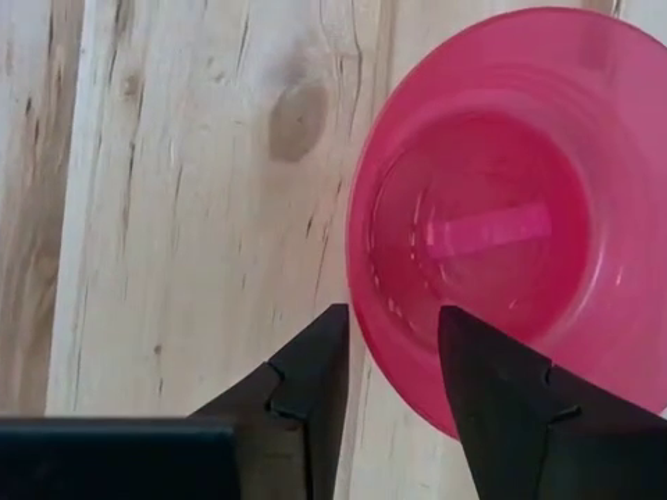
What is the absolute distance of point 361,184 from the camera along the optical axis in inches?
5.78

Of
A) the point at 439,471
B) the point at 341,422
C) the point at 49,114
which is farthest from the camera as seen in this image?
the point at 439,471

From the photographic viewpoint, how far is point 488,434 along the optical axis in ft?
0.248

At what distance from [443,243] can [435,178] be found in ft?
0.071

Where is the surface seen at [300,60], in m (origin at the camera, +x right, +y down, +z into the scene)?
(-0.010, -0.061, 0.146)

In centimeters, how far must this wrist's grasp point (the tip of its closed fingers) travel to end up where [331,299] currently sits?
4.6

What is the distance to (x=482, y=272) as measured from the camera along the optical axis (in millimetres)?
150

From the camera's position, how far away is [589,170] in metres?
0.147

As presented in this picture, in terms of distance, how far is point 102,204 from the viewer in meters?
0.139

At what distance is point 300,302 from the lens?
150 mm

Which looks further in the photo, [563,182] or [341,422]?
[563,182]

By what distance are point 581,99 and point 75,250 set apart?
0.534 ft

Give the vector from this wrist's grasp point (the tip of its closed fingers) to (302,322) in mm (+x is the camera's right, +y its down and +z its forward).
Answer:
(-26, 4, 42)

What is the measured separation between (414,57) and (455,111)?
0.026m

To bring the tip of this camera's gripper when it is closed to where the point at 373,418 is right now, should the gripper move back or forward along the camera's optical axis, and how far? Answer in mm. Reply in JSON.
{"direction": "forward", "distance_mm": 48}

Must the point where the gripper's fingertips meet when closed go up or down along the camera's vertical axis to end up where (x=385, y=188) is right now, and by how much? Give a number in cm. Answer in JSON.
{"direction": "up", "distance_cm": 4.0}

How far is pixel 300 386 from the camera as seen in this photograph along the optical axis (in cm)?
6.7

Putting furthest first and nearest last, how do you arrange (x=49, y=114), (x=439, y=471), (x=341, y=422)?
(x=439, y=471) > (x=49, y=114) > (x=341, y=422)

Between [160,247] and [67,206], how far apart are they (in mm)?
29

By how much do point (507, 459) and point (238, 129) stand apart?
0.118m

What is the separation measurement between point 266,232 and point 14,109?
0.080 metres

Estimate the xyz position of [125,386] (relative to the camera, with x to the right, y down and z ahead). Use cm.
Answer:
(-6.5, 4.3, 14.3)

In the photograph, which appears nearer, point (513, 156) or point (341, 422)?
point (341, 422)

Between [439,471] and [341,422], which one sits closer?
[341,422]

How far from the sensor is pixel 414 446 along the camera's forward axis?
0.526 feet

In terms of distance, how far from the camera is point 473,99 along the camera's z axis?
5.49 inches

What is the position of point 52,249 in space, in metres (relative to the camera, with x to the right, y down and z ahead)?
(-0.084, 0.000, 0.137)
